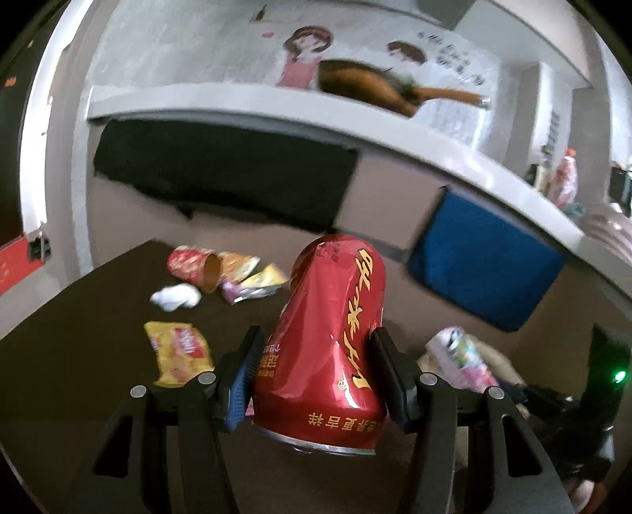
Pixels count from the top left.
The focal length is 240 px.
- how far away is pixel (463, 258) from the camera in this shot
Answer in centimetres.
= 38.8
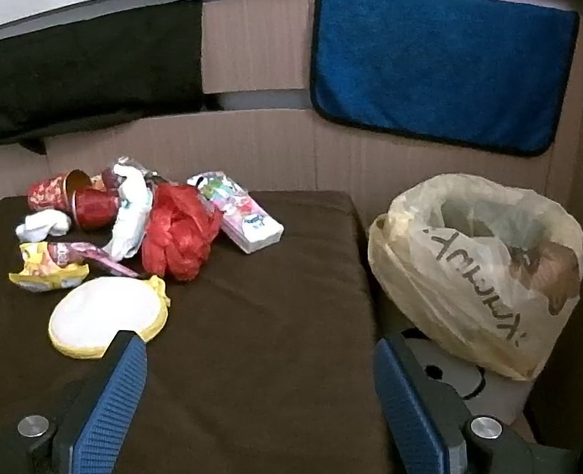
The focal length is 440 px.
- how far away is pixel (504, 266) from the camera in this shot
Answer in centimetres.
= 36.4
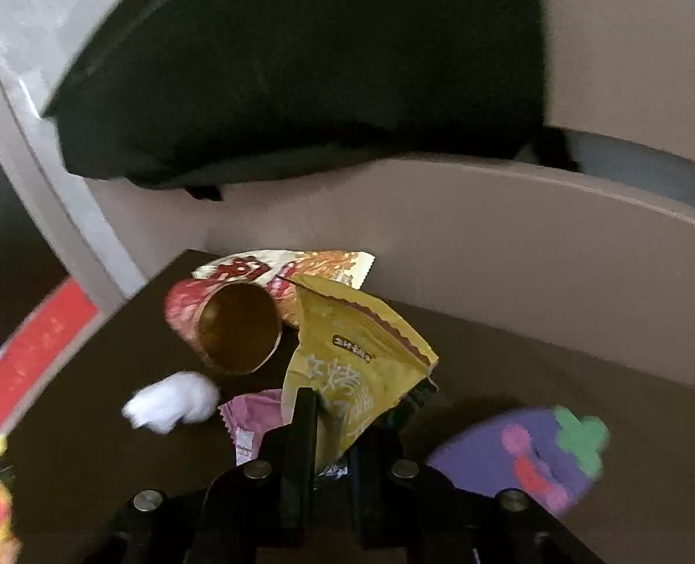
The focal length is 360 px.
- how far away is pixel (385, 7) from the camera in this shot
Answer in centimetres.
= 12.6
